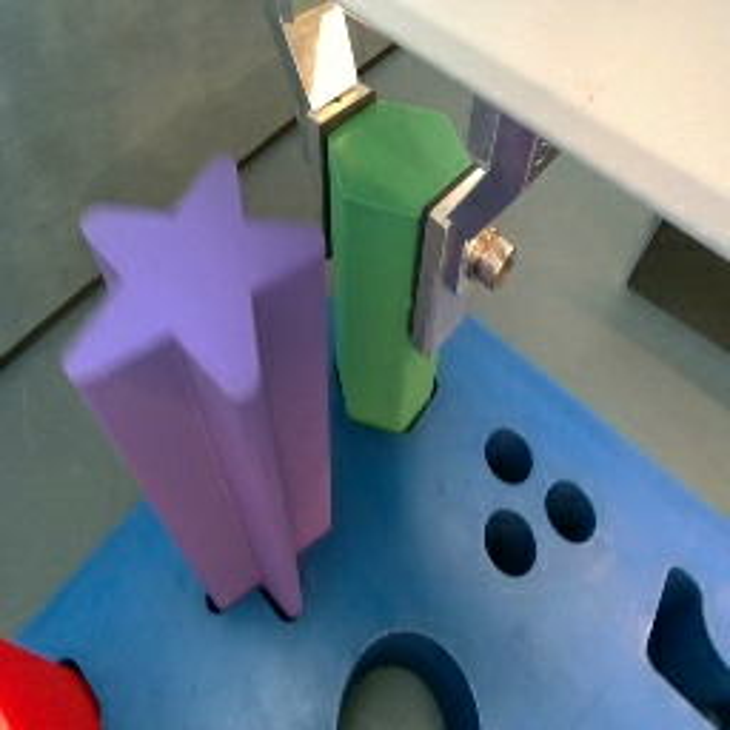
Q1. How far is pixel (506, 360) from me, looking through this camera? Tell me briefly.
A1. Somewhere near 19.7 centimetres.

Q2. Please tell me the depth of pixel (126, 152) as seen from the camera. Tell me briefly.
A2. Looks like 28.1 centimetres.

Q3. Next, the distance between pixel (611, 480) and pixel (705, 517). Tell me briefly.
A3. My estimate is 3.4 centimetres.

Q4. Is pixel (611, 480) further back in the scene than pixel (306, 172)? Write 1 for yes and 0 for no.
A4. 0

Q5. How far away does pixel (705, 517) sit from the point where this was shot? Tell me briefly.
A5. It's roughly 16.6 centimetres from the lens.

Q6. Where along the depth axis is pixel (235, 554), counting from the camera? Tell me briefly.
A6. Approximately 13.2 centimetres.

